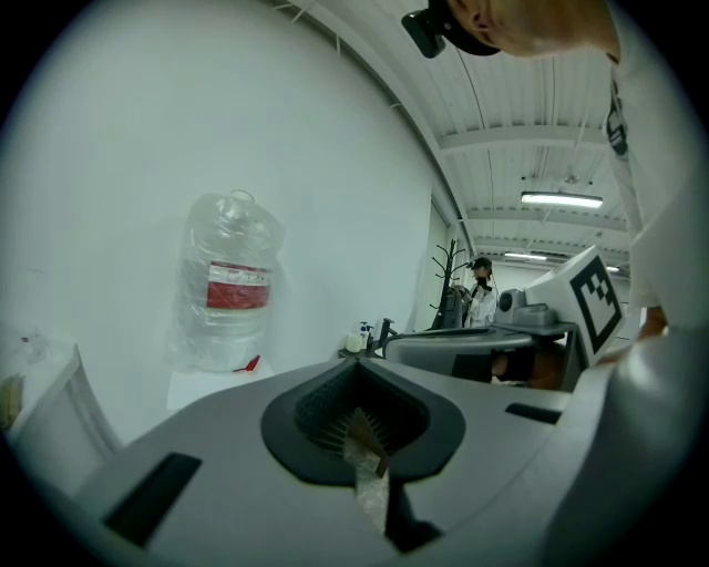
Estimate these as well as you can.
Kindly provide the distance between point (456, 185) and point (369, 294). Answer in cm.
About 224 cm.
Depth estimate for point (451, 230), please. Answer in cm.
Somewhere near 293 cm.
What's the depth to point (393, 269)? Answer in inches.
Maybe 50 in.
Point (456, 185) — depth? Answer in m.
2.01 m from the camera.
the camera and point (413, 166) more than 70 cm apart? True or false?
True.
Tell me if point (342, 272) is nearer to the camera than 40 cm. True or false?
False.
